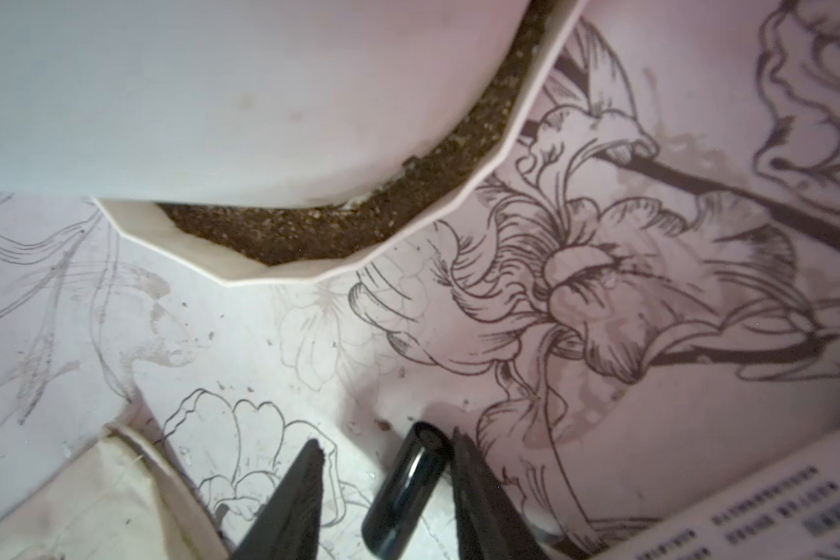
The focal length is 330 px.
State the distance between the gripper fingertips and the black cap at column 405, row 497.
11 mm.

